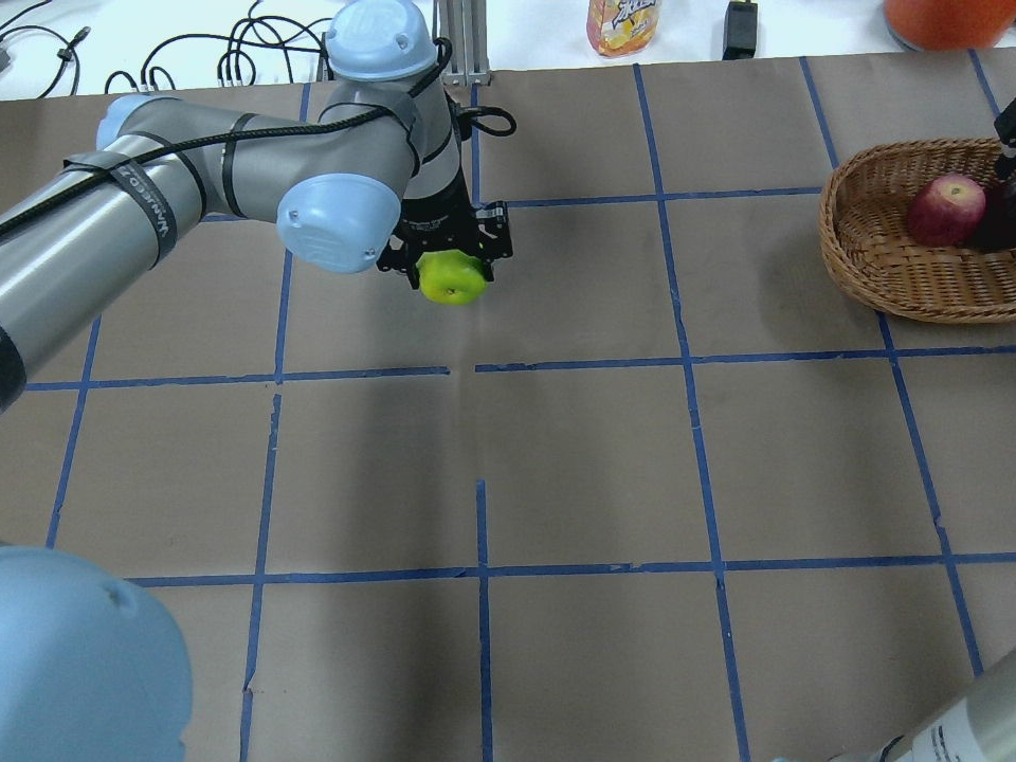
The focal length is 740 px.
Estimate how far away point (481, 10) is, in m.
0.950
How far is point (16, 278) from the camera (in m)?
0.382
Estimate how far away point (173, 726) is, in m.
0.277
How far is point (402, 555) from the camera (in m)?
0.797
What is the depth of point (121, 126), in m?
0.520
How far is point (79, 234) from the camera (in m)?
0.418
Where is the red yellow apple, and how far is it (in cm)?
(948, 211), 84.4 cm
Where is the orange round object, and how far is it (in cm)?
(937, 24), 109.6 cm
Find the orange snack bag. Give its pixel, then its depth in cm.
(615, 28), 113.7 cm
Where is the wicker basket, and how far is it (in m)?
(921, 230), 0.883 m
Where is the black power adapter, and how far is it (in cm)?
(740, 16), 117.7 cm
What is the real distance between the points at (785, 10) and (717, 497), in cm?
87.6
